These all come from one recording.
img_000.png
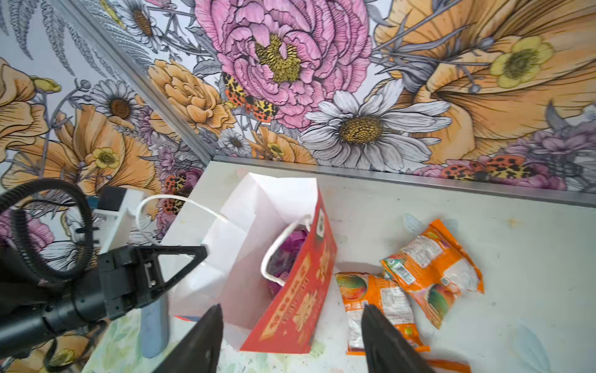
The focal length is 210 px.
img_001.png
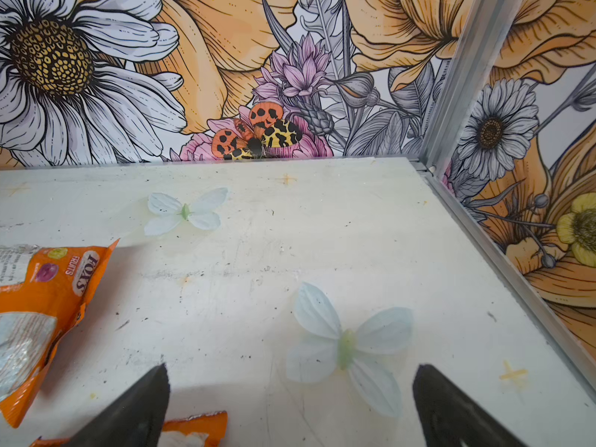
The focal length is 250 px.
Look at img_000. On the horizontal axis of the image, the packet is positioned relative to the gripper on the right.
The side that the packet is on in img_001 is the left.
